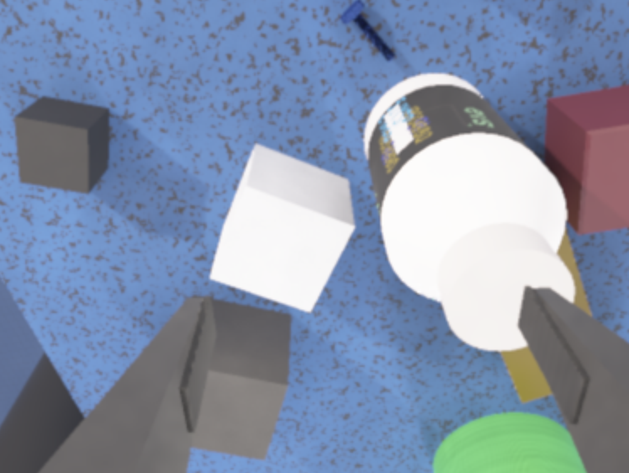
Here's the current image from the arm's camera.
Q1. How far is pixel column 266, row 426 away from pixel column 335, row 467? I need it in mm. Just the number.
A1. 108

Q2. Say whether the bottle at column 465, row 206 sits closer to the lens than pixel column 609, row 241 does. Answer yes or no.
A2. yes

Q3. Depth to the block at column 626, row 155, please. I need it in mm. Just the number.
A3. 200

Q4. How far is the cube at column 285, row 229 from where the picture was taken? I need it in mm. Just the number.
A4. 211

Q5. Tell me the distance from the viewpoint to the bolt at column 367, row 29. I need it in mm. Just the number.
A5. 212

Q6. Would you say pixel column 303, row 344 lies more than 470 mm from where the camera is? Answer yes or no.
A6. no

